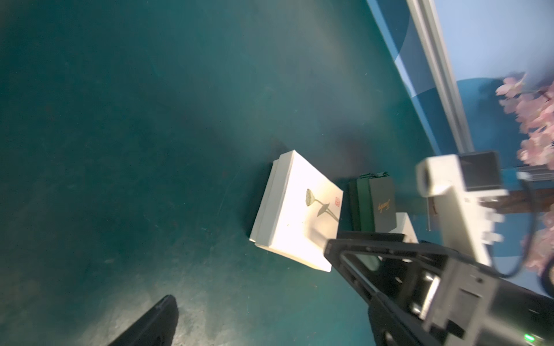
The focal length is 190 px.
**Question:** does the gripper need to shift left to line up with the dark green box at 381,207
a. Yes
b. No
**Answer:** b. No

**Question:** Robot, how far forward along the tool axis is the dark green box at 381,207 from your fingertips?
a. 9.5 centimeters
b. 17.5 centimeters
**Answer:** b. 17.5 centimeters

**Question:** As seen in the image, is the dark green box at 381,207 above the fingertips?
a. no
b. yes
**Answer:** b. yes

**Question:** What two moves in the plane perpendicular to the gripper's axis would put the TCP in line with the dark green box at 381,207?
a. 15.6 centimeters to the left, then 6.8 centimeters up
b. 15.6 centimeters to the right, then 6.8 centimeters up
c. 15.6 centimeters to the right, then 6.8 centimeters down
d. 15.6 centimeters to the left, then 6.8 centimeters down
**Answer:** c. 15.6 centimeters to the right, then 6.8 centimeters down

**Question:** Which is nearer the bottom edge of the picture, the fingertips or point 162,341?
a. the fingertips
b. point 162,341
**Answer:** b. point 162,341

